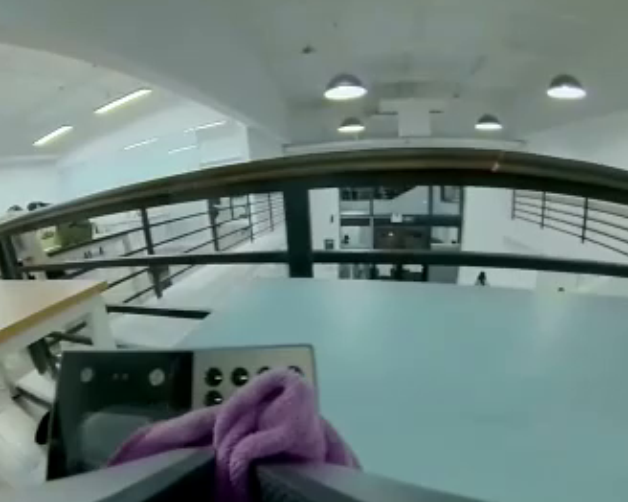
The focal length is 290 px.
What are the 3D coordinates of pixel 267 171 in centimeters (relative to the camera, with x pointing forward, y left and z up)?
(65.4, 10.1, 18.2)

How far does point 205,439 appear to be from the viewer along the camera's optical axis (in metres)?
0.090

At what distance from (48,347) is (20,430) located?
49.5cm

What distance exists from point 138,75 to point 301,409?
10.171 feet

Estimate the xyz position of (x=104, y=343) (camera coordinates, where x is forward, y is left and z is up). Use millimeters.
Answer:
(710, 647, -277)

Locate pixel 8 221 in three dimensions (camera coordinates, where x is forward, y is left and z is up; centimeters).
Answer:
(86.3, 134.5, 21.1)

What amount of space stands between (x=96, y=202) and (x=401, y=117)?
20.487 ft

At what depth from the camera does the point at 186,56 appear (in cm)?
257.9

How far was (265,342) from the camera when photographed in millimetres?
393

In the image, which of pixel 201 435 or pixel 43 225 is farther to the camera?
pixel 43 225

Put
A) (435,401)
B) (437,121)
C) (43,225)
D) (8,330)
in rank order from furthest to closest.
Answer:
(437,121) → (43,225) → (8,330) → (435,401)

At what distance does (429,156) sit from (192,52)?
3.130 metres

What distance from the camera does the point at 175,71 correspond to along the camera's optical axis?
8.234ft

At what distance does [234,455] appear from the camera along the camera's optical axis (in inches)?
3.18

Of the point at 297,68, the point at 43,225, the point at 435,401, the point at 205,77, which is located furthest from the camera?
the point at 297,68

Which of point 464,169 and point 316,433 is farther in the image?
point 464,169

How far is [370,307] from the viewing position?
0.507m

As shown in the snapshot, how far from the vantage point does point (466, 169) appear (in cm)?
59.8

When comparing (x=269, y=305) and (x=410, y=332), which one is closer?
(x=410, y=332)

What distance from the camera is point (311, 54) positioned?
13.375 ft

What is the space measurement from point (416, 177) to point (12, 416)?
6.861 ft

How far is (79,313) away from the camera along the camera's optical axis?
2.016ft

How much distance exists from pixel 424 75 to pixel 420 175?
18.138ft
